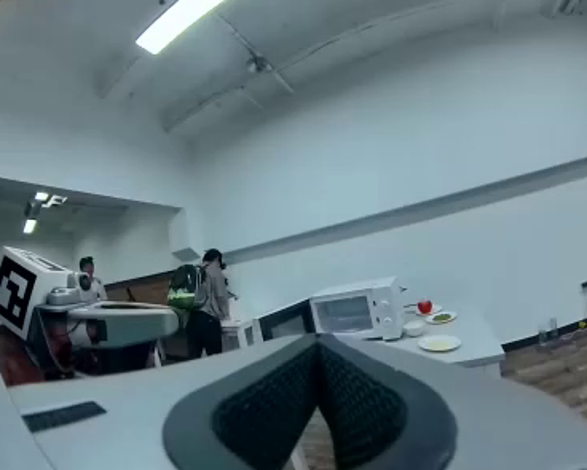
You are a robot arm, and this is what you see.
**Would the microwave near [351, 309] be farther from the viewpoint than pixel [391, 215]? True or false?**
false

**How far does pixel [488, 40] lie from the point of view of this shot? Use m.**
1.448 m

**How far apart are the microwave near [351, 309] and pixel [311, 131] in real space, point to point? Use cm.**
180.4 cm

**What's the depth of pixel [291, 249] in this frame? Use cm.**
258.3 cm

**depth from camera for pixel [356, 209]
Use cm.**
211.6 cm

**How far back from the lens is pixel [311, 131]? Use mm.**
2343 mm

